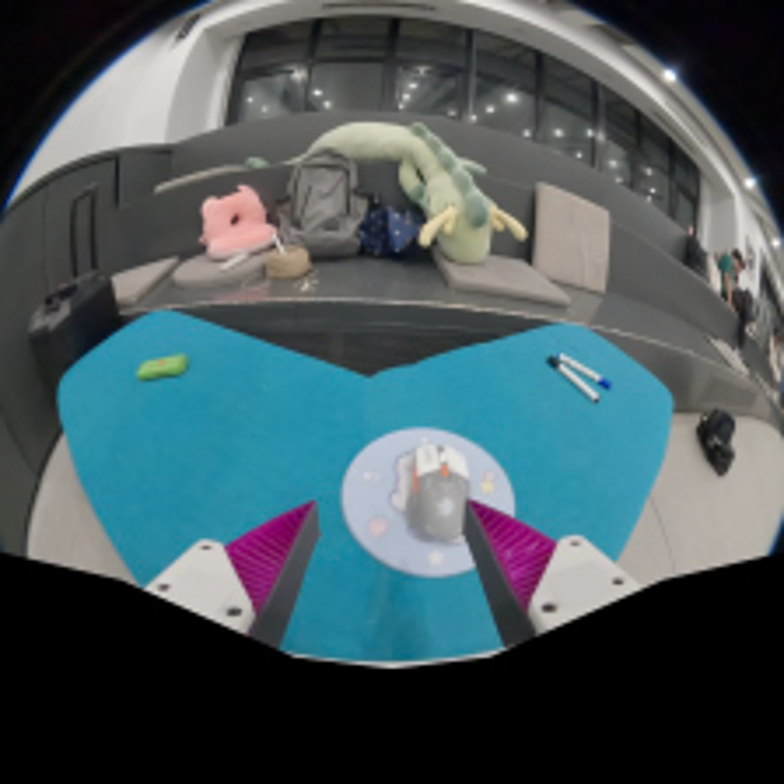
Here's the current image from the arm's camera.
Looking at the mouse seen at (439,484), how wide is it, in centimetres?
Roughly 5.7 cm.
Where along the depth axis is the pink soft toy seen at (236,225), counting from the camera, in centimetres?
Approximately 98.3 cm.
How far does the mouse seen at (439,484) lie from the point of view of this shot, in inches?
It's roughly 11.8 in from the lens.
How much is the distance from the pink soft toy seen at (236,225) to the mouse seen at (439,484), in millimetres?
Around 1228 mm, point to point.
